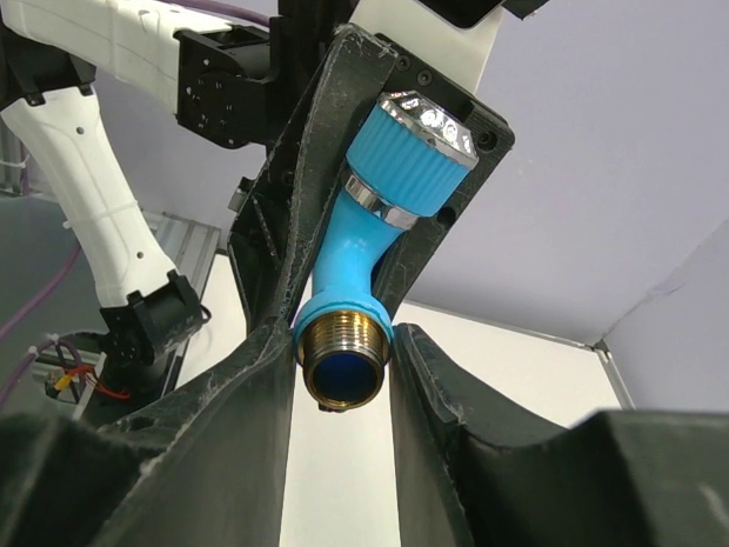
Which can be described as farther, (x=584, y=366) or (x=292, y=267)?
(x=584, y=366)

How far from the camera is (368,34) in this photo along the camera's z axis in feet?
0.577

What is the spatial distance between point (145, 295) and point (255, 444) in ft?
1.393

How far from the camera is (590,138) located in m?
0.693

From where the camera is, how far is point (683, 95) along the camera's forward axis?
25.84 inches

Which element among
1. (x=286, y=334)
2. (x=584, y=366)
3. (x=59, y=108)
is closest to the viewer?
(x=286, y=334)

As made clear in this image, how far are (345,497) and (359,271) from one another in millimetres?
480

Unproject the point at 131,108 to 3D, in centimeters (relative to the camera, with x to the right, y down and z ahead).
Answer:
(-30.9, -21.7, 65.6)

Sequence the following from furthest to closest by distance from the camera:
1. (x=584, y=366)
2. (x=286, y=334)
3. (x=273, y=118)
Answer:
1. (x=584, y=366)
2. (x=273, y=118)
3. (x=286, y=334)

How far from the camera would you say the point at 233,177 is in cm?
72.8

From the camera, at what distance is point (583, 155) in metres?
0.711

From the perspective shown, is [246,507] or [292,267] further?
[292,267]

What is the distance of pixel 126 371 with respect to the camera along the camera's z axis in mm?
534

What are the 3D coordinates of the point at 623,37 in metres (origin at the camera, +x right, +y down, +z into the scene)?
(0.310, -0.283, 0.607)

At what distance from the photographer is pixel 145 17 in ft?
1.015

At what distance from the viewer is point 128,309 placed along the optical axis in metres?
0.462

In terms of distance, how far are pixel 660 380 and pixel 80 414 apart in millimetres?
830

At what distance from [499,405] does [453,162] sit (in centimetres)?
8.9

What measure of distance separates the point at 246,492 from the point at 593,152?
74.0 centimetres

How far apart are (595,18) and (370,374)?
62.7 cm

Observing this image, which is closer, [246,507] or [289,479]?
[246,507]

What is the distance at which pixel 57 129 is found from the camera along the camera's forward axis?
41.4cm

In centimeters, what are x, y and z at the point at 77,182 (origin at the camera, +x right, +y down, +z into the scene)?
(-24.9, -7.8, 42.9)
